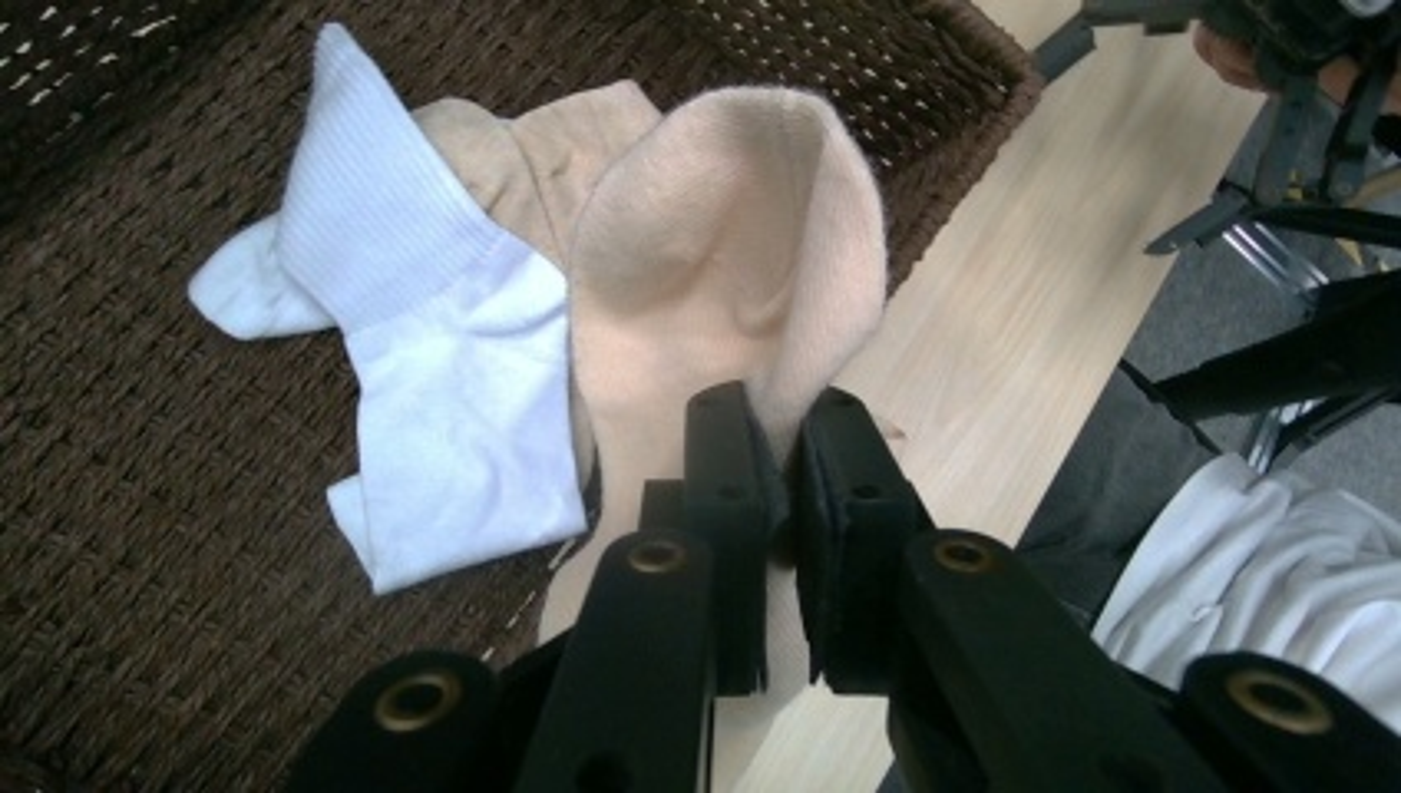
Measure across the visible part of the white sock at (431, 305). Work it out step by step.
True span ~ 18.1 cm
Edge pixels: (375, 67), (491, 556)
Span in pixels = sqrt((491 - 375)**2 + (556 - 67)**2) = 503 px
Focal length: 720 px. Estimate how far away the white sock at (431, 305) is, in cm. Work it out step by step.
Depth = focal length * true span / span in pixels = 720 * 18.1 / 503 = 25.9 cm
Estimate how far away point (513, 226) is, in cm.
27.7
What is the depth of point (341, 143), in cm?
25.1
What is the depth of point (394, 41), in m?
0.294
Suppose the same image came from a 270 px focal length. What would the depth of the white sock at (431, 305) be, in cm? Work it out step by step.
Depth = focal length * true span / span in pixels = 270 * 18.1 / 503 = 9.7 cm
